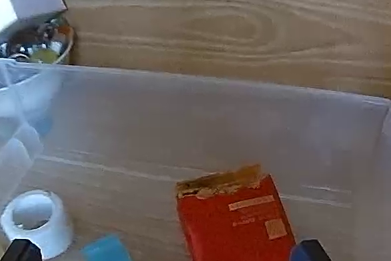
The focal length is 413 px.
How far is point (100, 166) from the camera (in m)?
0.287
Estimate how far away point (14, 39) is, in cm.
31.4
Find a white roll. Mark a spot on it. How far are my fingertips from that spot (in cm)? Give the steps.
Where the fingertips would meet: pixel (167, 256), depth ≈ 12.9 cm
White roll: pixel (36, 222), depth ≈ 23.6 cm
Forward = object depth - fingertip depth = 23.6 - 12.9 = 10.7 cm
Right of the fingertips ≈ -7.7 cm
Down from the fingertips ≈ 1.1 cm
Total distance = sqrt(forward^2 + right^2 + down^2) = sqrt(10.7^2 + (-7.7)^2 + 1.1^2) = 13.2 cm
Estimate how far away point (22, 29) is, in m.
0.307
